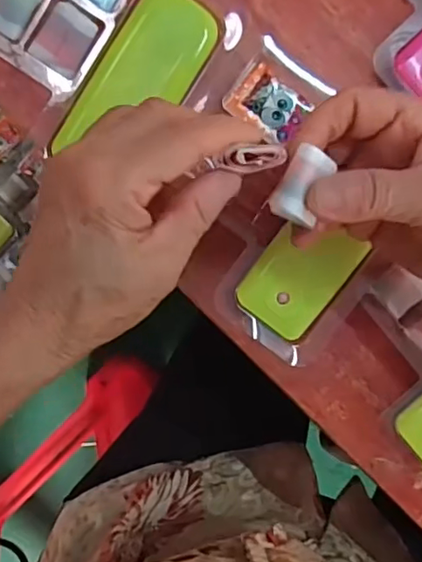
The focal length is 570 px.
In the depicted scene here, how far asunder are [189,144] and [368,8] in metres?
0.180

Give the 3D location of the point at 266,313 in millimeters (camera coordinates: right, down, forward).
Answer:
(27, 18, 309)

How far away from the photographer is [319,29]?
12.89 inches

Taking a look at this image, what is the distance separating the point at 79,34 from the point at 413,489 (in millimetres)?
308

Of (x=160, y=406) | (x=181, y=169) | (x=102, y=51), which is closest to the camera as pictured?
(x=181, y=169)

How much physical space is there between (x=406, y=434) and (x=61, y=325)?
0.211 metres

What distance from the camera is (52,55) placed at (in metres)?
0.280

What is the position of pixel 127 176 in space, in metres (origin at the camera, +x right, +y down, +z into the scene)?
(-0.031, -0.037, 0.204)

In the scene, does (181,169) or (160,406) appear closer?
(181,169)

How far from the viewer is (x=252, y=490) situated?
439 millimetres

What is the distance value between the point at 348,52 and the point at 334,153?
0.096 meters

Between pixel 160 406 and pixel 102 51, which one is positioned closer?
pixel 102 51

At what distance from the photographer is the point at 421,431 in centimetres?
32.9

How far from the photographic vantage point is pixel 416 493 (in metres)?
0.344

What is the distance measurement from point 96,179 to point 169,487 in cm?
26.7

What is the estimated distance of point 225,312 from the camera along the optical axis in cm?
31.5

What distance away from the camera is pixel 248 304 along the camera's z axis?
30.7 centimetres

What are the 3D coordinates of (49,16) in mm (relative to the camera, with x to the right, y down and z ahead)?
(-81, -131, 279)

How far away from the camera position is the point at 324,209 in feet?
0.774

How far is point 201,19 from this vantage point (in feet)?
0.973

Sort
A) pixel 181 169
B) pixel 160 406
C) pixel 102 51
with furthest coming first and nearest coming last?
1. pixel 160 406
2. pixel 102 51
3. pixel 181 169

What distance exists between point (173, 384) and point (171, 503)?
0.357 ft
